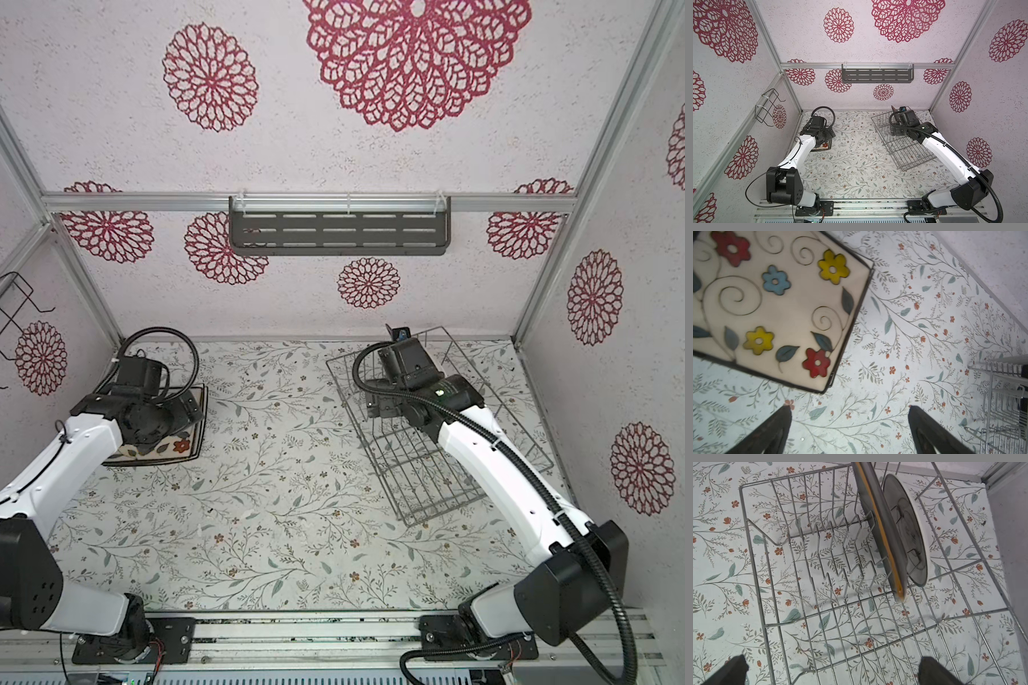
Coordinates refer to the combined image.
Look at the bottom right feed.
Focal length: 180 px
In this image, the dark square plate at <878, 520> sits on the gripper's right.
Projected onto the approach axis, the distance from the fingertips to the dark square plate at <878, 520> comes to 97 millimetres.
